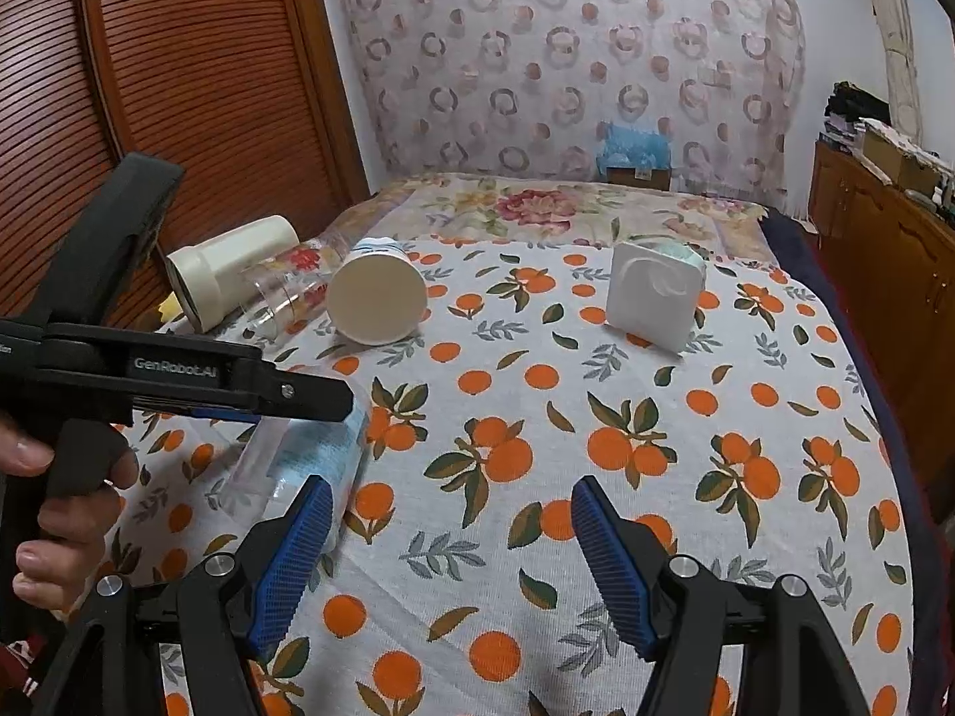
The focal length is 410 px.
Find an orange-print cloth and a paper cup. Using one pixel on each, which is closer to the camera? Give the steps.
Orange-print cloth: pixel (452, 647), depth ≈ 14.4 cm
Paper cup: pixel (377, 294), depth ≈ 27.7 cm
Comparison: 14.4 < 27.7
Closer to the camera: orange-print cloth
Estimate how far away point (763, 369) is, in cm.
21.9
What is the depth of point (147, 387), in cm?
10.5
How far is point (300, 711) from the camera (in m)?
0.125
